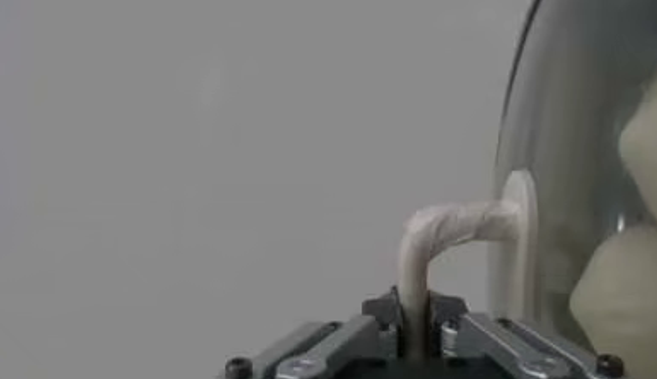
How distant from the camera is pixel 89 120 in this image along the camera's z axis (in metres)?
0.487

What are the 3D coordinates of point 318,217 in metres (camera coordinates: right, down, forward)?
(-0.007, 0.024, 0.485)

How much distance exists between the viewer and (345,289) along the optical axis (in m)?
0.488

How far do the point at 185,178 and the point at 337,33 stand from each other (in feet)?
0.583

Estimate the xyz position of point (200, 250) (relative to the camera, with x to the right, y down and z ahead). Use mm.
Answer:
(-107, 51, 491)

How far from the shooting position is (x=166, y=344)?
49.8cm

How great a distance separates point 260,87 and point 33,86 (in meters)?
0.188

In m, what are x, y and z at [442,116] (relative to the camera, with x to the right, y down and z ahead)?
(0.099, -0.062, 0.474)

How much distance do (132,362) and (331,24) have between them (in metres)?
0.335

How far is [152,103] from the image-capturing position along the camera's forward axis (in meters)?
0.485

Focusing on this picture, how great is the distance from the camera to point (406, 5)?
469 mm

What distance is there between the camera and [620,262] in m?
0.248

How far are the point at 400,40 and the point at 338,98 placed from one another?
72 millimetres

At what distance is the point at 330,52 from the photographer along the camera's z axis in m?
0.475

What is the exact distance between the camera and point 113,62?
484 millimetres

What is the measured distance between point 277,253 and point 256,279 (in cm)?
2.8

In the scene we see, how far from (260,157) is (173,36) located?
0.409 feet

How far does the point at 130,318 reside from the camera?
497mm
